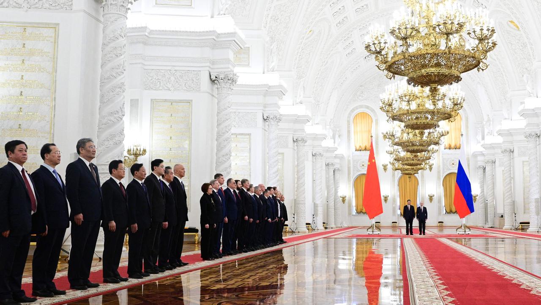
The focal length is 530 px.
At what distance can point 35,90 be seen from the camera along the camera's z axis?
787cm

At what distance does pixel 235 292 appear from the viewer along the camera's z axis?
16.0 ft

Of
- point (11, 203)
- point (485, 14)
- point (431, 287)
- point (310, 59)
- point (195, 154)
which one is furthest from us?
point (310, 59)

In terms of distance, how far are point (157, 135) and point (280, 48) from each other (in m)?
9.55

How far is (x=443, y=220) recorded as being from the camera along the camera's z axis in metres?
33.7

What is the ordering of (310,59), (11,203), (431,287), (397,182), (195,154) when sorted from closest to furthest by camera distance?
(11,203) → (431,287) → (195,154) → (310,59) → (397,182)

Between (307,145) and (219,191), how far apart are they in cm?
1823

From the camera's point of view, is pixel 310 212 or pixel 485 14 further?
pixel 310 212

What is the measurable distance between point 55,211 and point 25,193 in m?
0.44

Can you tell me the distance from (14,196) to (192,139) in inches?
313

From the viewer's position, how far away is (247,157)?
16812mm

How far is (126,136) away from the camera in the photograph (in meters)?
12.2

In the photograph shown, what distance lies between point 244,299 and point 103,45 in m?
4.83

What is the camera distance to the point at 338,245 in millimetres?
12469

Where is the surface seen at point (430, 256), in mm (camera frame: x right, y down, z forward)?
(2812, 1826, 9281)

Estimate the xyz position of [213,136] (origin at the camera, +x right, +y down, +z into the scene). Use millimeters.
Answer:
(-1351, -384, 12492)

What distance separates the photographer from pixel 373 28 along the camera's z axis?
10859 mm

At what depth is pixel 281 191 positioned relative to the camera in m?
22.1

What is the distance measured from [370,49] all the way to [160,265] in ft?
21.2

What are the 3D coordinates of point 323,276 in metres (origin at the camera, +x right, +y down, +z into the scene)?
(0.61, 1.43, 6.10)

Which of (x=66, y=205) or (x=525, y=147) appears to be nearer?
(x=66, y=205)

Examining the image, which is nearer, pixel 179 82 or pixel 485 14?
pixel 485 14

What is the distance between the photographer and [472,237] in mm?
17766
